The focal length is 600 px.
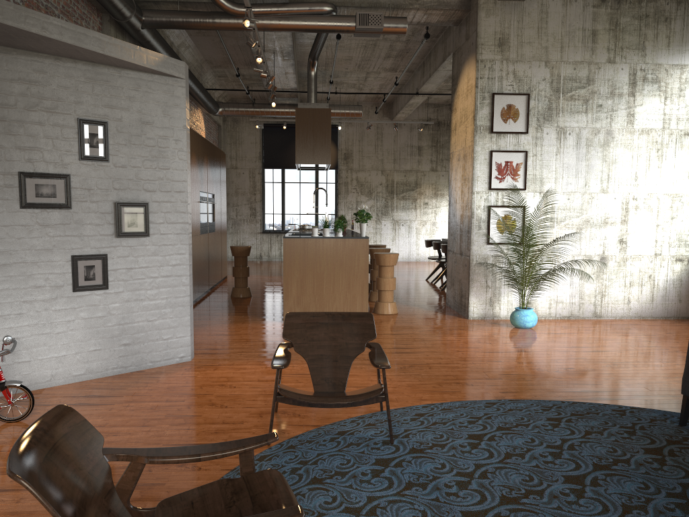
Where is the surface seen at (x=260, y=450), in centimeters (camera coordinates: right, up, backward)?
(-56, -117, -402)

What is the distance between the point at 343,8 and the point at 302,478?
296 inches

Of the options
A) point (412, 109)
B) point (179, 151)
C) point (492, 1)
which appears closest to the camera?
point (179, 151)

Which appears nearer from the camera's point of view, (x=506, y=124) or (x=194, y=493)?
(x=194, y=493)

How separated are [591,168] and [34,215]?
7528 millimetres

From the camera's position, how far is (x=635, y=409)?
492 centimetres

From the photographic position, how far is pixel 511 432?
4382 millimetres

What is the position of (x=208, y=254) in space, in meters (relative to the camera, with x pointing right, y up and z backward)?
(-2.70, 0.46, -11.83)

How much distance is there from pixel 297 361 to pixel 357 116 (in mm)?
11105

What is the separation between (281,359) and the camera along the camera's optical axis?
433 cm

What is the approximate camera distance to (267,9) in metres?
8.51

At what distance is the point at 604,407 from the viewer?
4.97 metres

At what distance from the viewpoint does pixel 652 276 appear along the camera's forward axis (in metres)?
9.23

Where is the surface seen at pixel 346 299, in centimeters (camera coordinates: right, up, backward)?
(3, -32, -875)

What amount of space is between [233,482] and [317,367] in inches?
77.6

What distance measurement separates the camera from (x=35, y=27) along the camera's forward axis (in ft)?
15.1

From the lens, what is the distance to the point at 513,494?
3.41 m

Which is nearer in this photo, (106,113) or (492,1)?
(106,113)

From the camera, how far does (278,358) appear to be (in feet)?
14.3

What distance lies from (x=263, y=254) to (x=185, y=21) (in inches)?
464

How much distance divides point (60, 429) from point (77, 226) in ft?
11.7

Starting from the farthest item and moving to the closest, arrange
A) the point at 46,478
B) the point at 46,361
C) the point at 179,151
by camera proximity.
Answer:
the point at 179,151 → the point at 46,361 → the point at 46,478

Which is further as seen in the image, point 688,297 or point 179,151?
point 688,297
